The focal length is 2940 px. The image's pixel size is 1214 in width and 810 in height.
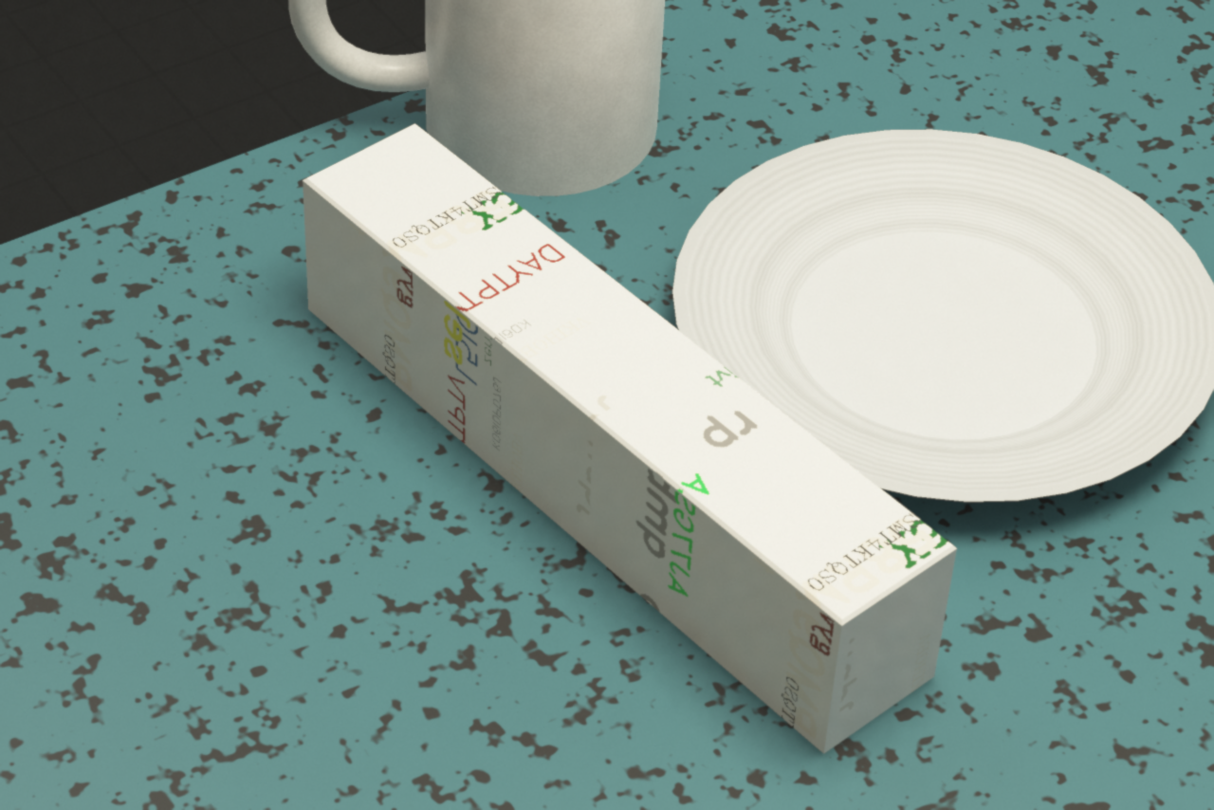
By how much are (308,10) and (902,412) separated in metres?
0.19

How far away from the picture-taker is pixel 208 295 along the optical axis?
2.524 feet

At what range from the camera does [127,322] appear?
76.1 centimetres

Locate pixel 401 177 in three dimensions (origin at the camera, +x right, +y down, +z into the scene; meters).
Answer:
(-0.051, -0.057, 0.736)

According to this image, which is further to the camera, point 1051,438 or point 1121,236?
point 1121,236

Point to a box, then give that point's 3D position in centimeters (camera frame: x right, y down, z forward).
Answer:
(629, 436), at (0.5, 0.7, 67.3)

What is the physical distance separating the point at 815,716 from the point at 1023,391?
5.08 inches

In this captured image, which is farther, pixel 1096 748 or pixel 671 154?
pixel 671 154

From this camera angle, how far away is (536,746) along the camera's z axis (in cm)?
66.5

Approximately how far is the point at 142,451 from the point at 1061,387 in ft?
0.76

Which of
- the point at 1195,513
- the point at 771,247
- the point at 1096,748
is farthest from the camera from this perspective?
the point at 771,247

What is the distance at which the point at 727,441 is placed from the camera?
0.67 m

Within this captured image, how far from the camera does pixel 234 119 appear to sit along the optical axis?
1.96 m

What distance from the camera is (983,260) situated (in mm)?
785

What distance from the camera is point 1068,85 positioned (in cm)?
84.7

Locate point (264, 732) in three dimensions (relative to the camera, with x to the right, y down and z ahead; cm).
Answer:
(-7.8, 7.4, 66.5)

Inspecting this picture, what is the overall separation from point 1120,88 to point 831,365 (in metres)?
0.15

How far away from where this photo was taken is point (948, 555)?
0.65 metres
